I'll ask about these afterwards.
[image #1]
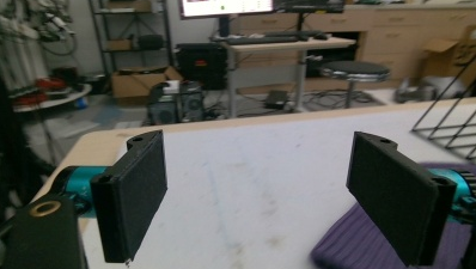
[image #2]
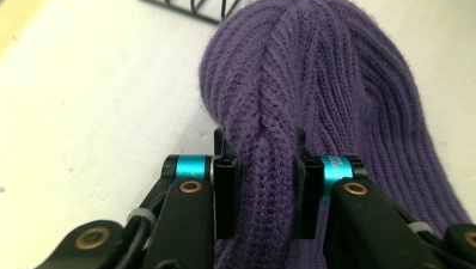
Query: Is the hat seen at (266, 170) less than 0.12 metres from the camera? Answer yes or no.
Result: Yes.
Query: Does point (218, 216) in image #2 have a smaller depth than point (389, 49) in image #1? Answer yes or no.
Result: Yes.
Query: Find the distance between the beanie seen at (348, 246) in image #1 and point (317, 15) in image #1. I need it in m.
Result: 2.62
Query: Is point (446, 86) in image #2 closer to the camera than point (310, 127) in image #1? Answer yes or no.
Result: Yes.
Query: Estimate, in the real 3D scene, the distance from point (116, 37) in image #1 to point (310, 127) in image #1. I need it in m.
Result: 3.10
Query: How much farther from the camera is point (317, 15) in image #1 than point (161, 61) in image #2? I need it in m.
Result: 2.23
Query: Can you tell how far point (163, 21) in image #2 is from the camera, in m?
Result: 0.24
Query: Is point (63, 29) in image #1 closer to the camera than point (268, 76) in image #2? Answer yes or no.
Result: No.
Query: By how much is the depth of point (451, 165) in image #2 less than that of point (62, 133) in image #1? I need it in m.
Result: 1.76
